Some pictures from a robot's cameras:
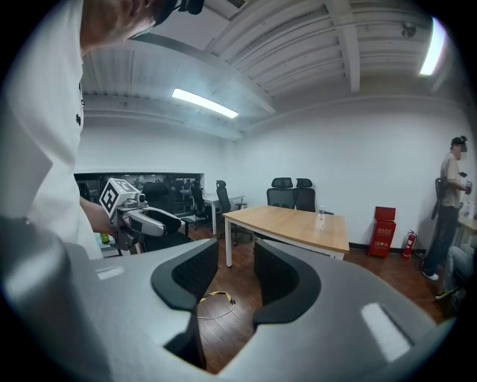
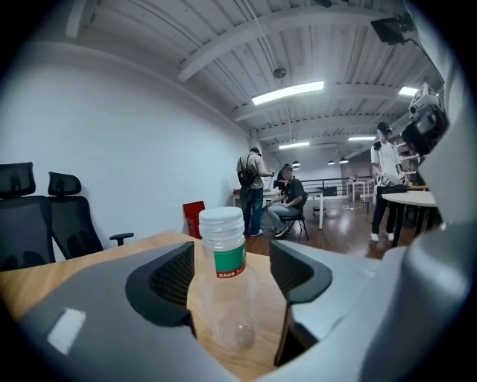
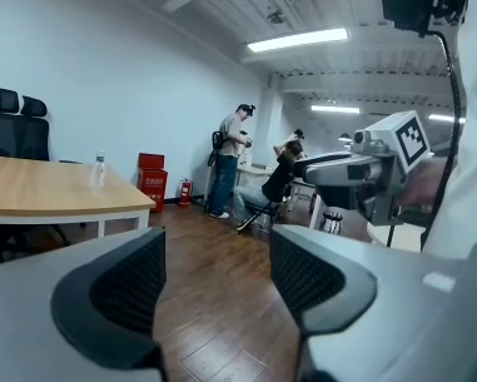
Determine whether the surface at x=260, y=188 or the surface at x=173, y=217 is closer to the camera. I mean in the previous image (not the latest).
The surface at x=173, y=217

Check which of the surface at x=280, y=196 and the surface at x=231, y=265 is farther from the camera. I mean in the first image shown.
The surface at x=280, y=196

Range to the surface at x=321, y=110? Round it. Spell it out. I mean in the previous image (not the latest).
Two hundred four centimetres

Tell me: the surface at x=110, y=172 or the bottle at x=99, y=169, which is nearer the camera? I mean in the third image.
The bottle at x=99, y=169

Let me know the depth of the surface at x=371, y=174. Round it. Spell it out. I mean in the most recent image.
Eighteen centimetres

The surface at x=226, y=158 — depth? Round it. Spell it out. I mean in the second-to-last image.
Two hundred ten centimetres

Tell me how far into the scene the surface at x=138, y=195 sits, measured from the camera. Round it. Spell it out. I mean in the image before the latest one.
Eighty-four centimetres

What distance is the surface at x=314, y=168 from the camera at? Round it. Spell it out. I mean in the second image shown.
Three hundred seventy-nine centimetres

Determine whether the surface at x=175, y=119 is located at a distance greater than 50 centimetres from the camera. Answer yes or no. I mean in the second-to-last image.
Yes

